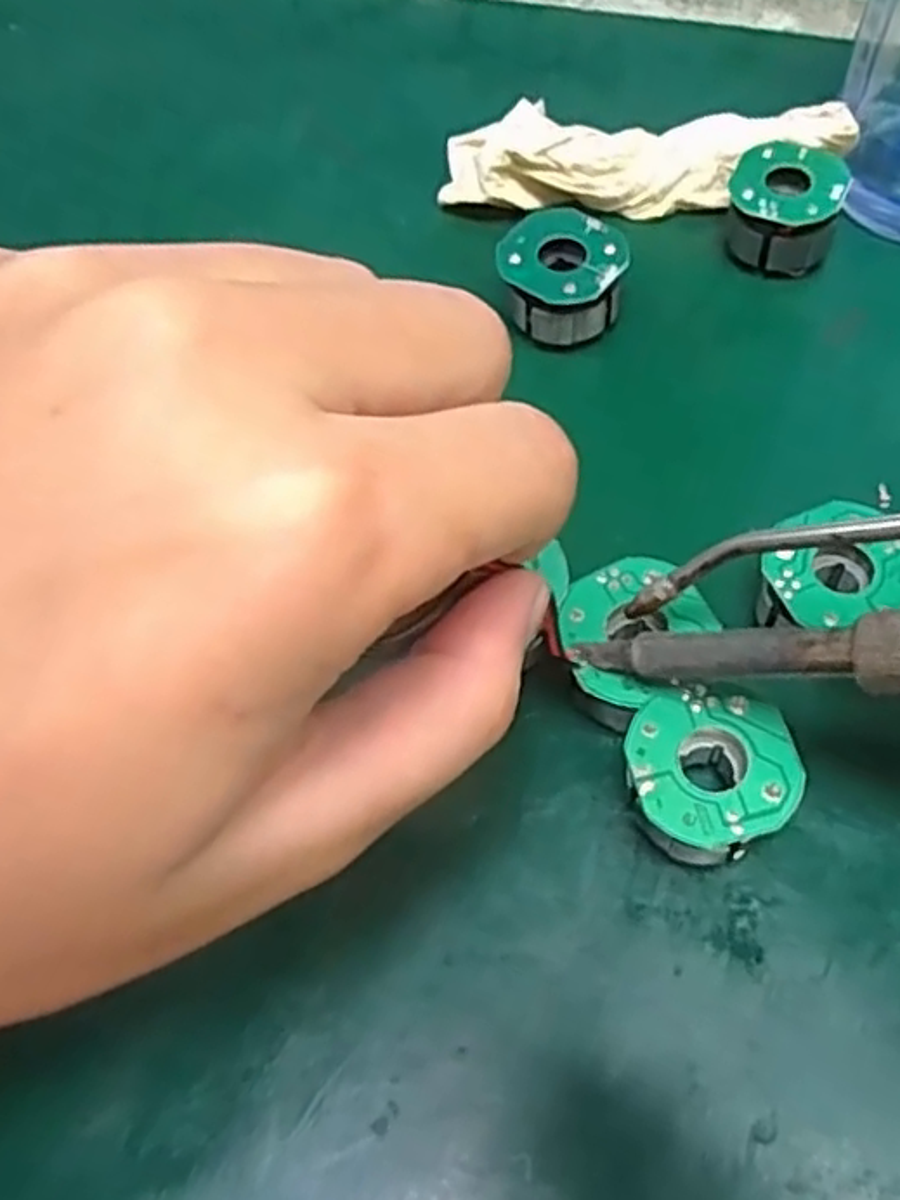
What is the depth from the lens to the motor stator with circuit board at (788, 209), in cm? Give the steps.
Edges: (787, 141), (787, 278)
Physical span parallel to the image plane ≈ 3.7 cm
Span in pixels = 278 - 141 = 137 px
Focal length ≈ 970 px
Depth = focal length × physical span / span in pixels = 970 × 3.7 / 137 = 26.2 cm
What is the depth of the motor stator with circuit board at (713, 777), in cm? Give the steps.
Edges: (626, 777), (806, 777)
Physical span parallel to the image plane ≈ 3.4 cm
Span in pixels = 806 - 626 = 180 px
Depth = focal length × physical span / span in pixels = 970 × 3.4 / 180 = 18.3 cm
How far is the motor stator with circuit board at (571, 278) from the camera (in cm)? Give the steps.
Edges: (562, 207), (562, 349)
Physical span parallel to the image plane ≈ 3.7 cm
Span in pixels = 349 - 207 = 142 px
Depth = focal length × physical span / span in pixels = 970 × 3.7 / 142 = 25.3 cm
